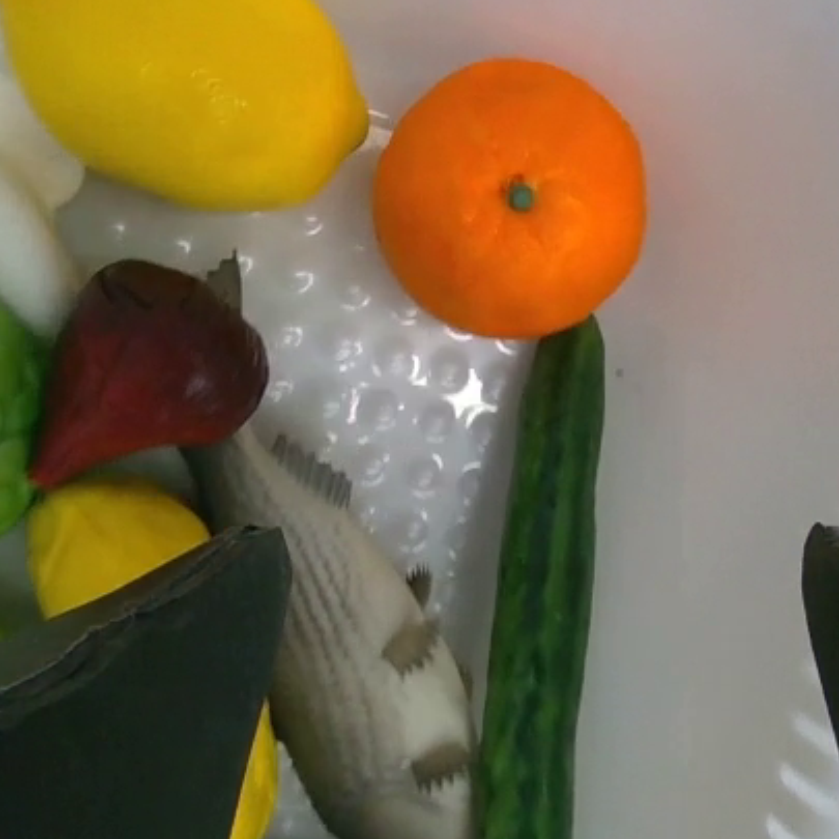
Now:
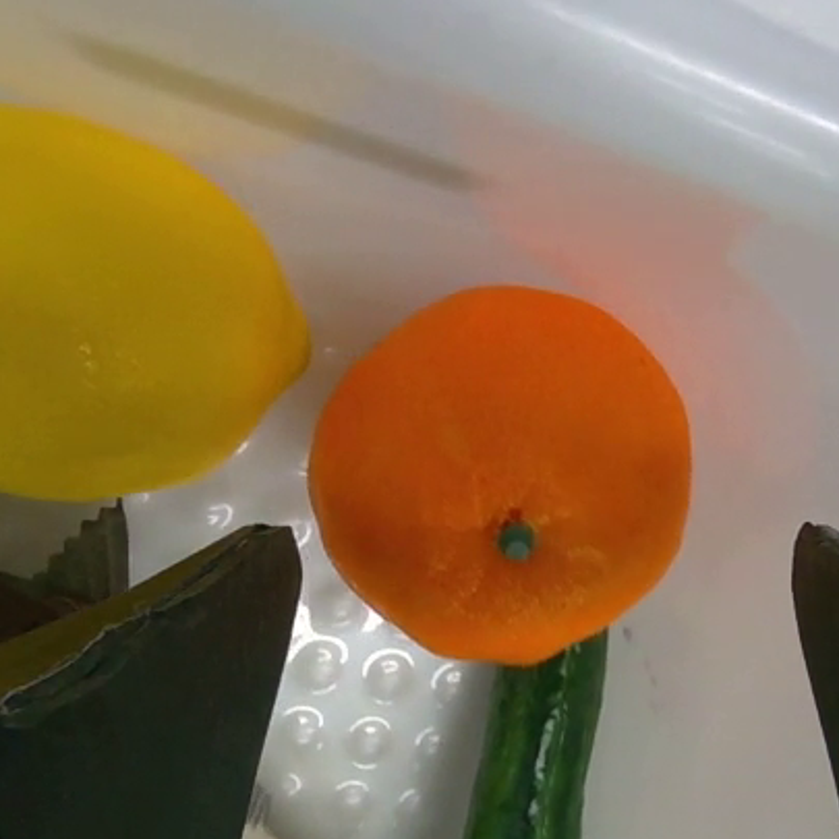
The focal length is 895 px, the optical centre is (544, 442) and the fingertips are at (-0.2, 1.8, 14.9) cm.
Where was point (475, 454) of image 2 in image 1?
[491, 136]
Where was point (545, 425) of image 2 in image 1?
[536, 120]
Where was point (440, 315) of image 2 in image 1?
[459, 74]
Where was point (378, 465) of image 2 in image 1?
[421, 168]
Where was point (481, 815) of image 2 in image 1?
[515, 507]
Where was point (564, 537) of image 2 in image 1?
[554, 191]
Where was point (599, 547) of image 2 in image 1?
[579, 198]
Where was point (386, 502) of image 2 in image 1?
[428, 185]
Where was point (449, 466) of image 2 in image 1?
[473, 148]
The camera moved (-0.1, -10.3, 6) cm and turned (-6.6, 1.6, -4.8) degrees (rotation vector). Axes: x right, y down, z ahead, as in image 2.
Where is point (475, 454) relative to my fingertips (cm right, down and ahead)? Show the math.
Same point in image 1: (491, 136)
Lens distortion: small
Corrected for the turn = (491, 136) rotated by (6.6, -1.6, 4.8) degrees = (494, 10)
Shift in y = 10 - 454 = -444 px
Pixels from centre = 10 - 442 = -432 px
Depth = (focal length * move down - pixels from centre * move ahead) / shift = (895 * (-10.3) - (-432) * 6) / (-444) = (-9218.5 - (-2592)) / (-444) = -6626.5 / (-444) = 14.9 cm
Right of the camera = (x - centre x) * depth / focal length = (475 - 544) * 14.9 / 895 = -1.1 cm
Down from the camera = (y - centre y) * depth / focal length = (454 - 442) * 14.9 / 895 = 0.2 cm
Offset = (right, down, depth) - fingertips = (-1.1, 0.2, 14.9) - (-0.2, 1.8, 14.9) = (-0.9, -1.6, 0.0) cm
Between the fingers? maybe
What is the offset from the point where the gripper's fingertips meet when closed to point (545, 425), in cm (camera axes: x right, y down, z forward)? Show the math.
Same point in image 1: (536, 120)
Lens distortion: small
Corrected for the turn = (536, 120) rotated by (6.6, -1.6, 4.8) degrees = (543, -3)
Shift in y = -3 - 425 = -428 px
Pixels from centre = -3 - 442 = -445 px
Depth = (focal length * move down - pixels from centre * move ahead) / shift = (895 * (-10.3) - (-445) * 6) / (-428) = (-9218.5 - (-2670)) / (-428) = -6548.5 / (-428) = 15.3 cm
Right of the camera = (x - centre x) * depth / focal length = (545 - 544) * 15.3 / 895 = 0.0 cm
Down from the camera = (y - centre y) * depth / focal length = (425 - 442) * 15.3 / 895 = -0.3 cm
Offset = (right, down, depth) - fingertips = (0.0, -0.3, 15.3) - (-0.2, 1.8, 14.9) = (0.2, -2.1, 0.4) cm
Between the fingers? no
